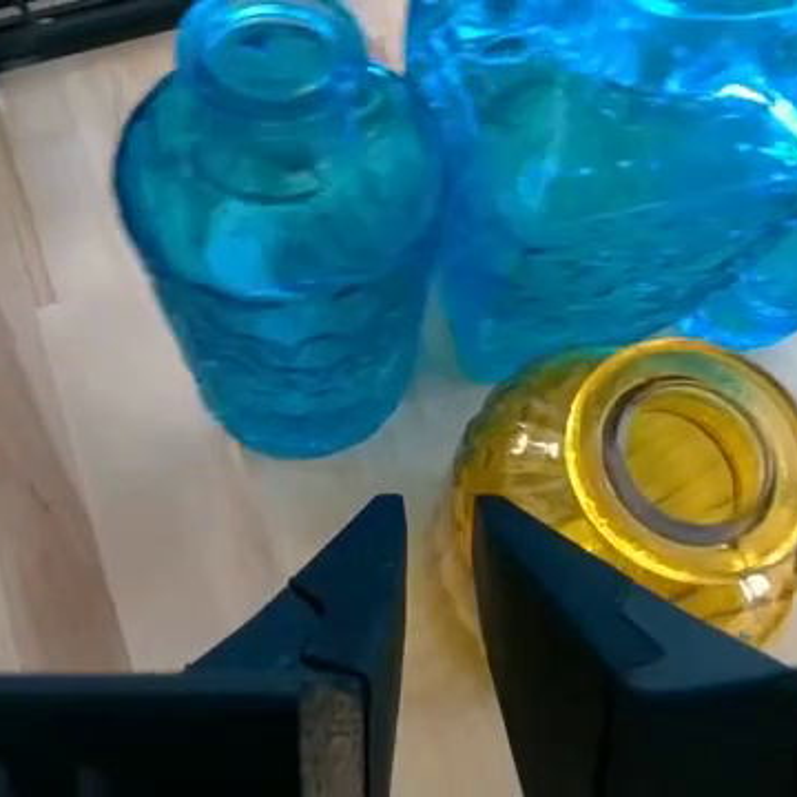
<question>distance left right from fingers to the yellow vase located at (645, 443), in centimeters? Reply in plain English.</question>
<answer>I'd say 3.9 cm to the right.</answer>
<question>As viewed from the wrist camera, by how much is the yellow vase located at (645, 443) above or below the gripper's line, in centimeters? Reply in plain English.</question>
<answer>Offset is 0.1 cm up.</answer>
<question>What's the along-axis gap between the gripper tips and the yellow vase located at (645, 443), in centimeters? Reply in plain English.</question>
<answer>About 2.6 cm, forward only.</answer>
